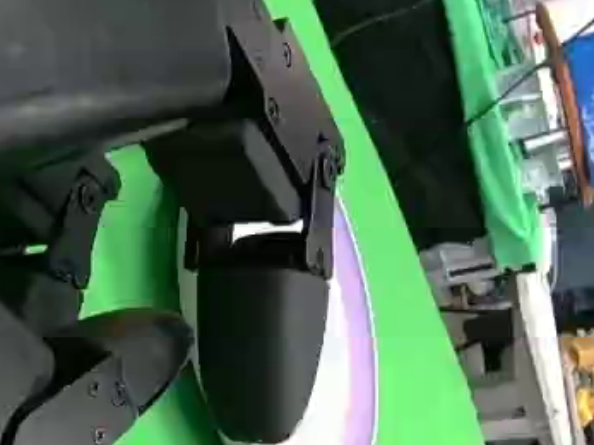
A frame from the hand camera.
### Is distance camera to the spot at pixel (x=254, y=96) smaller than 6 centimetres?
No

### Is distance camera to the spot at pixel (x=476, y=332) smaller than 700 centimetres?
Yes

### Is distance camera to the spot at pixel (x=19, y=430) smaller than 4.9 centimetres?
No

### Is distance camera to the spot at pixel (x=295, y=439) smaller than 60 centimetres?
Yes

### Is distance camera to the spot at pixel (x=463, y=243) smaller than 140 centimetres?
Yes

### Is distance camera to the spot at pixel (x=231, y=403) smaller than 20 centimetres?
Yes

